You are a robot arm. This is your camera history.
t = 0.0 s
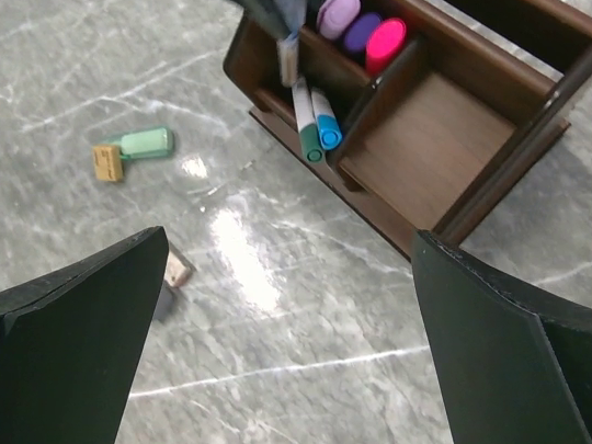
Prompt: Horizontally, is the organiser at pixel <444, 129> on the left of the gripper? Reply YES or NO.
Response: NO.

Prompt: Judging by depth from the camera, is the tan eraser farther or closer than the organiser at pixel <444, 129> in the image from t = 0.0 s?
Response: Farther.

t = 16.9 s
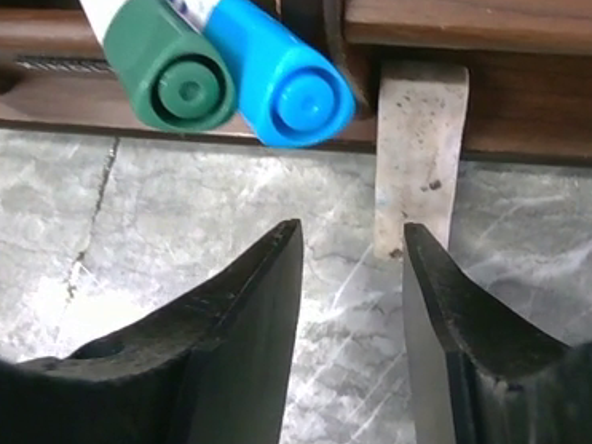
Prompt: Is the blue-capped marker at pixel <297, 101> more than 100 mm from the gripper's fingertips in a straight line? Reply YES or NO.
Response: NO.

